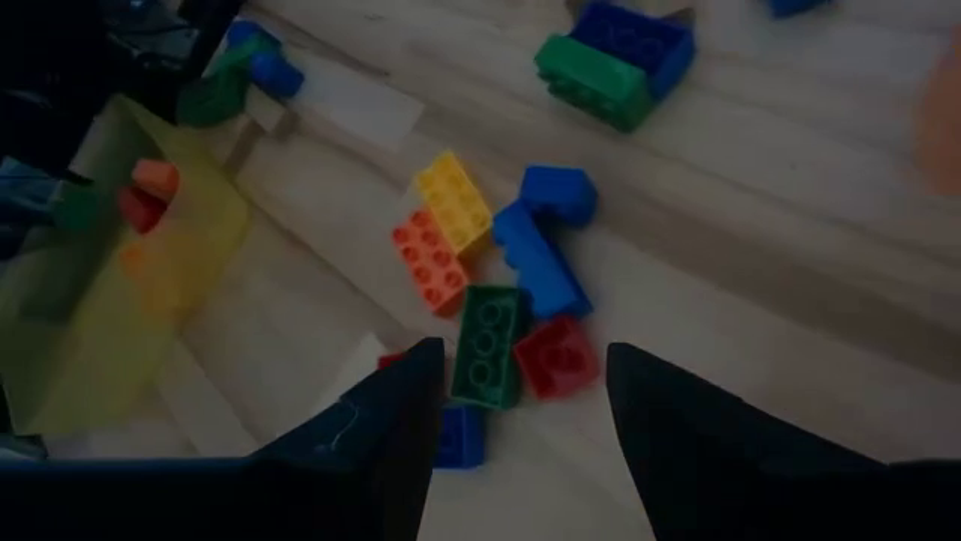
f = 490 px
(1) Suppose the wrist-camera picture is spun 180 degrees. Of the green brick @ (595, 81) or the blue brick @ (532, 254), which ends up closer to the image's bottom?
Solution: The green brick
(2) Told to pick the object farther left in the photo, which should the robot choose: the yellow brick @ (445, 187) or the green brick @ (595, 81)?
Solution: The yellow brick
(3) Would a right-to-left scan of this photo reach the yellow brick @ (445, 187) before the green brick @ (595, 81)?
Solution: No
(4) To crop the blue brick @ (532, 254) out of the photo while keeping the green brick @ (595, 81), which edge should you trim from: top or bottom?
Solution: Bottom
